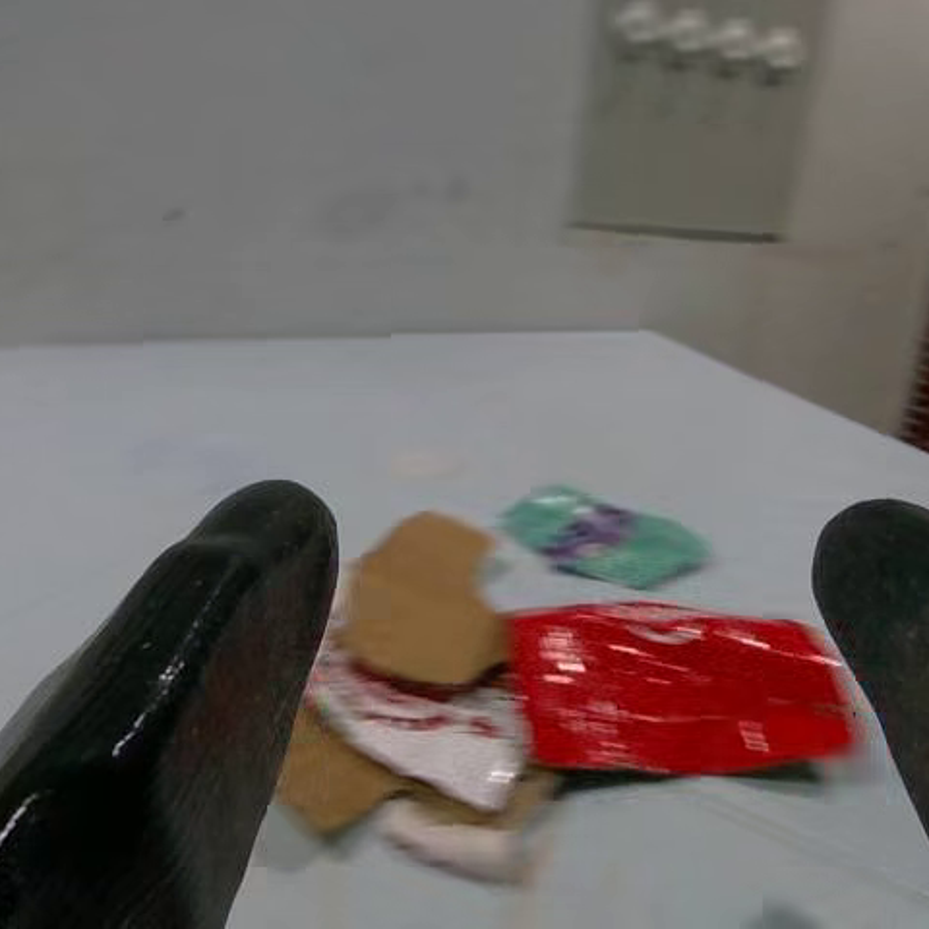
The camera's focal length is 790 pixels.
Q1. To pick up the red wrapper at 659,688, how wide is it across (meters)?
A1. The physical width of the red wrapper at 659,688 comes out to 0.059 meters.

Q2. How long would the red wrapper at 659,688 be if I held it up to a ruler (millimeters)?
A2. The estimated length of the red wrapper at 659,688 is 109 millimeters.

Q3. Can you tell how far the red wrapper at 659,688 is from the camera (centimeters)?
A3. Along the camera's viewing axis, the red wrapper at 659,688 is 26.8 centimeters out.

